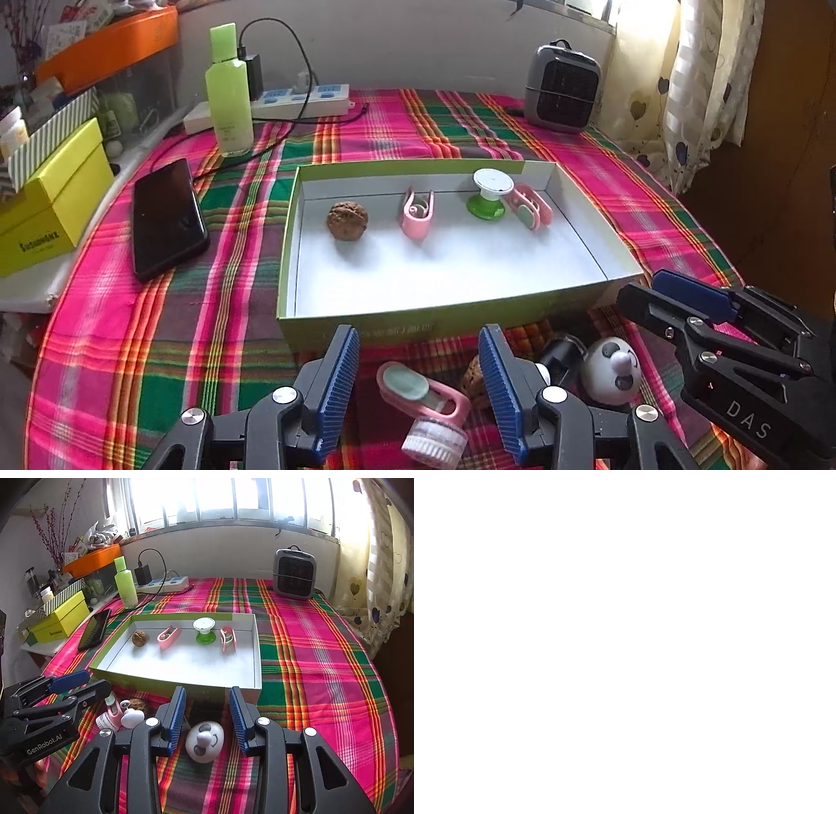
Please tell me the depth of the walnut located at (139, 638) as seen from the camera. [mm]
259
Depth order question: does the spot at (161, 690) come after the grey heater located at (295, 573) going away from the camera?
nope
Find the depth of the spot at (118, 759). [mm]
59
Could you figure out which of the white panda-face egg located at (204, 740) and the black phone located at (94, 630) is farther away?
black phone
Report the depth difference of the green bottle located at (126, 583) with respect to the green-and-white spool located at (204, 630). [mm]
129
